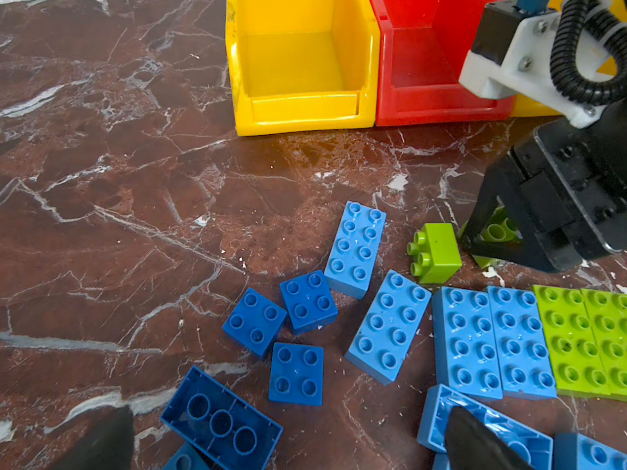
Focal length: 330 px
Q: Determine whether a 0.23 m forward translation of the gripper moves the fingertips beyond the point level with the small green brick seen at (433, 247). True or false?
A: True
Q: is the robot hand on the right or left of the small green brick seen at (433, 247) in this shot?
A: Left
